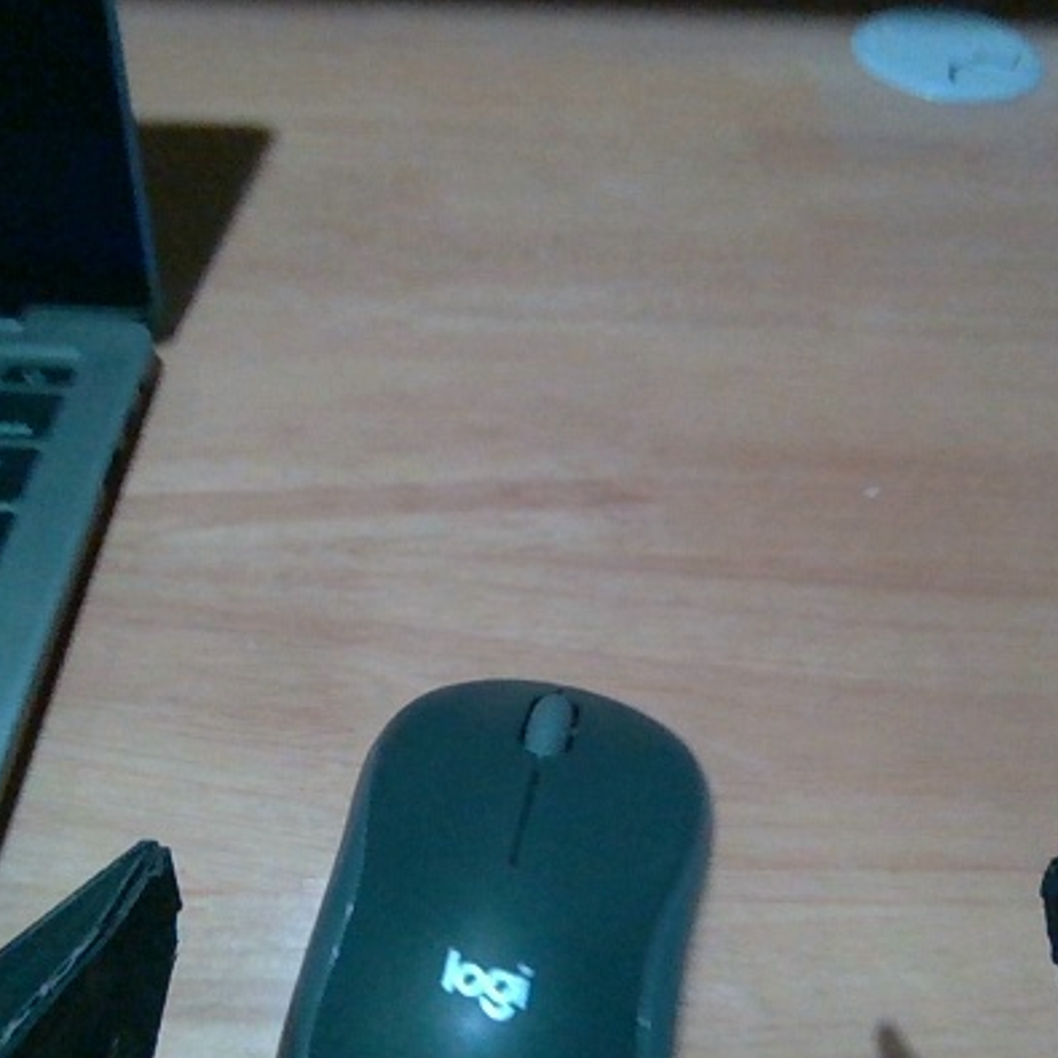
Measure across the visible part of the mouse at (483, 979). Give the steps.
Physical size ~ 5.3 cm
Opposite edges: (306, 953), (679, 1009)
Apparent size = sqrt((679 - 306)**2 + (1009 - 953)**2) = 377 px
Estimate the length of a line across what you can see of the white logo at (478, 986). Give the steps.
Physical size ~ 1.1 cm
Opposite edges: (443, 977), (526, 999)
Apparent size = sqrt((526 - 443)**2 + (999 - 977)**2) = 86 px
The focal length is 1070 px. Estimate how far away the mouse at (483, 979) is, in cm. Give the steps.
Distance = focal length * physical size / apparent size = 1070 * 5.3 / 377 = 15.0 cm
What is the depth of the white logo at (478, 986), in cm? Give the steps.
Distance = focal length * physical size / apparent size = 1070 * 1.1 / 86 = 13.7 cm
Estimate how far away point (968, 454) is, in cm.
25.7
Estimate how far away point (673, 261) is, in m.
0.302
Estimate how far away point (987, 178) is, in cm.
33.8
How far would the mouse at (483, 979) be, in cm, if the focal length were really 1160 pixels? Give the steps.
Distance = focal length * physical size / apparent size = 1160 * 5.3 / 377 = 16.3 cm
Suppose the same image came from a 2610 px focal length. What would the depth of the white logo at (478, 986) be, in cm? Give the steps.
Distance = focal length * physical size / apparent size = 2610 * 1.1 / 86 = 33.4 cm
